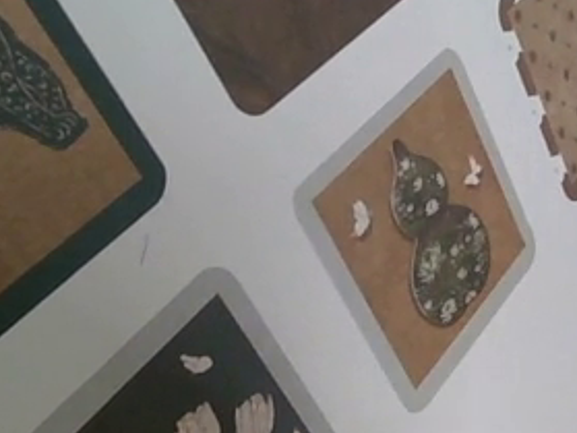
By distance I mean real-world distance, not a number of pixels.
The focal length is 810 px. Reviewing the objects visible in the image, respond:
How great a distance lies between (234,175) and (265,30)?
0.057ft

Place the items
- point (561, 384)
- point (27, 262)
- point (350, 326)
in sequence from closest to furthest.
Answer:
point (27, 262) < point (350, 326) < point (561, 384)

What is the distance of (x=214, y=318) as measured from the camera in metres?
0.089

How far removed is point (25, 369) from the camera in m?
0.075

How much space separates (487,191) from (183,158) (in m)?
0.053

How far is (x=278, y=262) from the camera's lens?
9.5cm

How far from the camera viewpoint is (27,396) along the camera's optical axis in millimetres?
75

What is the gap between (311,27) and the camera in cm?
9.9

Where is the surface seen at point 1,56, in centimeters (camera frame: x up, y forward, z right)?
(1.4, 7.5, -2.5)

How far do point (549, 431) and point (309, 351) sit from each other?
0.059 metres

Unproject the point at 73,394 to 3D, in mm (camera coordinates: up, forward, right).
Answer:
(-17, 78, -20)

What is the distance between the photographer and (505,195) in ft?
0.408

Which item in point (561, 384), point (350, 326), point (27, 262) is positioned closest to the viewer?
point (27, 262)

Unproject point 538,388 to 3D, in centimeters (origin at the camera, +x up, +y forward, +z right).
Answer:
(-2.9, 13.1, 4.2)

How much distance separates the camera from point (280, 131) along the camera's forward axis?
9.6 centimetres

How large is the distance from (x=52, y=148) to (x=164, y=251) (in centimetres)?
1.5

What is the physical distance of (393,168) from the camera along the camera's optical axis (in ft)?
0.354

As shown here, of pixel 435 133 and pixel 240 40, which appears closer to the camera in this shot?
pixel 240 40

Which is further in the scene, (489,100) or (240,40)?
(489,100)

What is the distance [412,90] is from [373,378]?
0.039 metres

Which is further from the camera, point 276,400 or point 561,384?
point 561,384

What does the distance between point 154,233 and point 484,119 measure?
0.194 ft

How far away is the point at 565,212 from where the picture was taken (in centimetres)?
13.6
